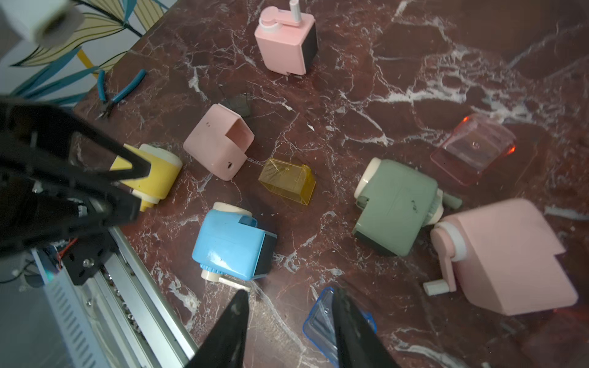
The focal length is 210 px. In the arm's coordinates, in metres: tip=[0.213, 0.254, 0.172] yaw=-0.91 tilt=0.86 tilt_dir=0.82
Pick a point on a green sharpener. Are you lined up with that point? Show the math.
Green sharpener: at (399, 197)
Where the gripper would land, going straight down: (315, 282)
Offset right in the picture ≈ 0.087 m
Offset up in the picture ≈ 0.073 m
Picture right, in the arm's axes = (cos(yaw), sin(yaw)) = (cos(-0.91), sin(-0.91)) = (0.614, -0.790)
Picture up, in the arm's axes = (-sin(yaw), cos(yaw)) = (0.790, 0.614)
Move = offset right * picture right + offset up * picture up = 0.087 * (0.614, -0.790) + 0.073 * (0.790, 0.614) = (0.111, -0.024) m
Target = tip + move = (0.213, 0.254) + (0.111, -0.024) = (0.324, 0.230) m
Length of the move = sqrt(0.111^2 + (-0.024)^2) = 0.114 m
Lined up (within 0.02 m)? 0.114 >= 0.02, so no
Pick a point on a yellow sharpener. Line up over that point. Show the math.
Yellow sharpener: at (152, 188)
Where the gripper would land, going straight down: (315, 282)
Offset right in the picture ≈ -0.221 m
Offset up in the picture ≈ 0.110 m
Picture right, in the arm's axes = (cos(yaw), sin(yaw)) = (cos(-0.91), sin(-0.91)) = (0.614, -0.790)
Picture up, in the arm's axes = (-sin(yaw), cos(yaw)) = (0.790, 0.614)
Move = offset right * picture right + offset up * picture up = -0.221 * (0.614, -0.790) + 0.110 * (0.790, 0.614) = (-0.049, 0.242) m
Target = tip + move = (0.213, 0.254) + (-0.049, 0.242) = (0.164, 0.496) m
Length of the move = sqrt((-0.049)^2 + 0.242^2) = 0.247 m
Already lined up (within 0.02 m)? 0.247 >= 0.02, so no
